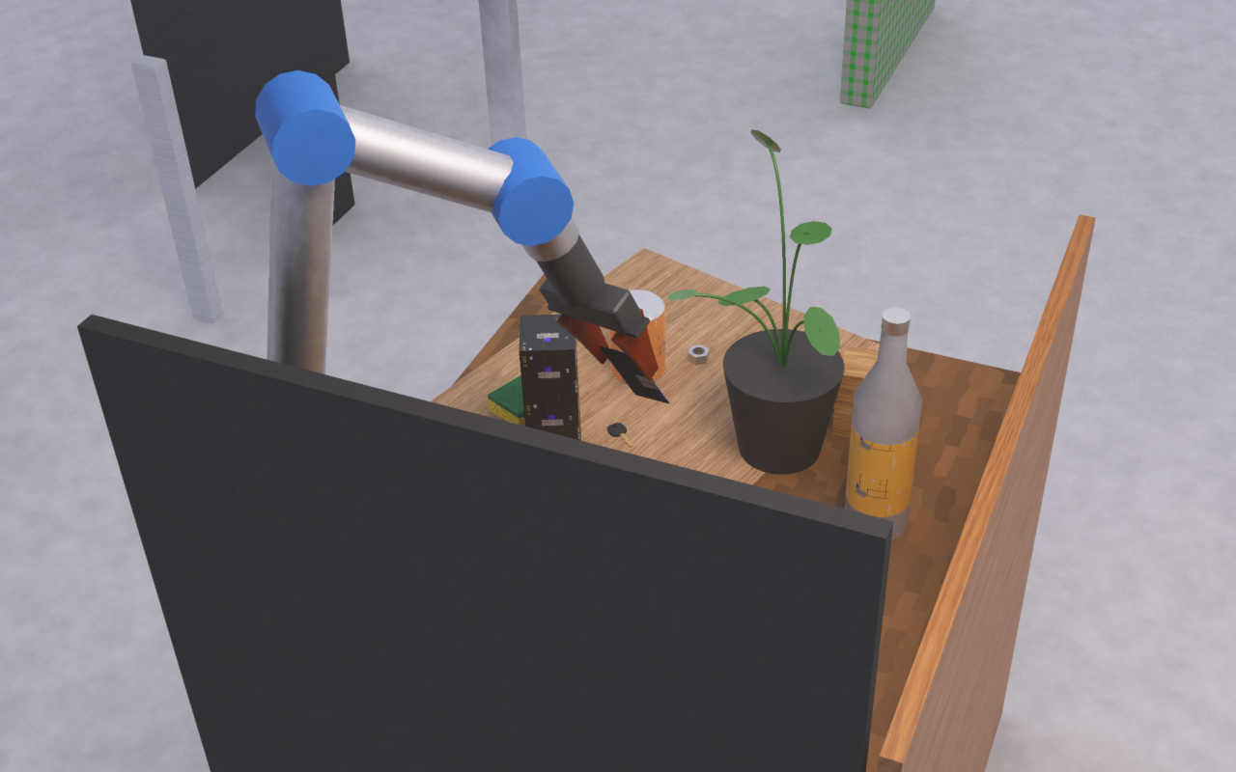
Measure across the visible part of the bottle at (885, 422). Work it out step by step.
Physical size ≈ 7.4 cm
Endpoints: (852, 419), (918, 426)
Size in the image = √((918 − 852)² + (426 − 419)²) = 66 px
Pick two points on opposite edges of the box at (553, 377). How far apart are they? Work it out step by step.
Physical size ≈ 6.7 cm
Endpoints: (521, 379), (577, 376)
Size in the image = √((577 − 521)² + (379 − 376)²) = 56 px
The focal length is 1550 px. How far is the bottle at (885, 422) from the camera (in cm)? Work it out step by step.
Distance = focal length × physical size ÷ size in the image = 1550 × 7.4 ÷ 66 = 173.8 cm
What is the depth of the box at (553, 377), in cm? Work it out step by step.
Distance = focal length × physical size ÷ size in the image = 1550 × 6.7 ÷ 56 = 185.4 cm
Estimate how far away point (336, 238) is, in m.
3.666
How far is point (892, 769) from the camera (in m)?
1.284
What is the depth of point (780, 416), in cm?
184.9
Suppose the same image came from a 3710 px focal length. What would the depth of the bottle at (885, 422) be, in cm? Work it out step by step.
Distance = focal length × physical size ÷ size in the image = 3710 × 7.4 ÷ 66 = 416.0 cm
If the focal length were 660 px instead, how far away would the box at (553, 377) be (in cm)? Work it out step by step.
Distance = focal length × physical size ÷ size in the image = 660 × 6.7 ÷ 56 = 79.0 cm
